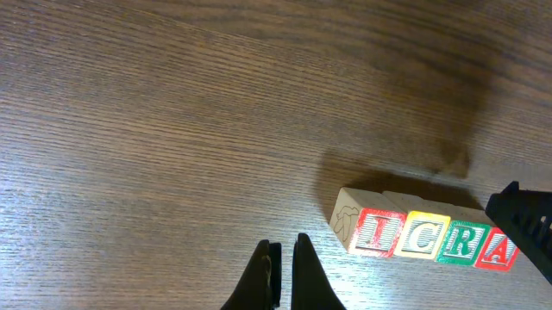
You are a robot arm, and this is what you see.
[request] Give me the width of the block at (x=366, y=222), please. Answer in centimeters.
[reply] 4.0 centimeters
